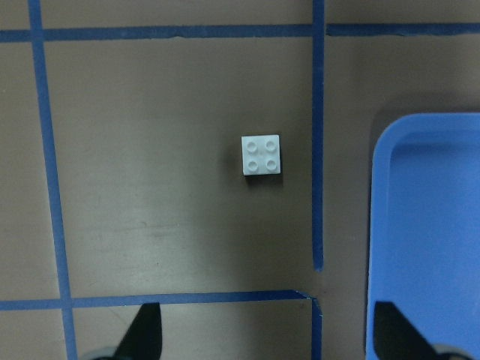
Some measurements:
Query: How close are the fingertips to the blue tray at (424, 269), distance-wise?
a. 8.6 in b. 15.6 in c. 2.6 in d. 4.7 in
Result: a. 8.6 in
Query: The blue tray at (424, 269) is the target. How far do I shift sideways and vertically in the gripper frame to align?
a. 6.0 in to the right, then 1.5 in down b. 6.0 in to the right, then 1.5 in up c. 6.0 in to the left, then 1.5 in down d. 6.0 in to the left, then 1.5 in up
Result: a. 6.0 in to the right, then 1.5 in down
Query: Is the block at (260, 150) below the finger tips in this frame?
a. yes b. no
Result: b. no
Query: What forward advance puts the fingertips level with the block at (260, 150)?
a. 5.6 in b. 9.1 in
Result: a. 5.6 in
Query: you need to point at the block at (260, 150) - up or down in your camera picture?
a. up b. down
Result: a. up
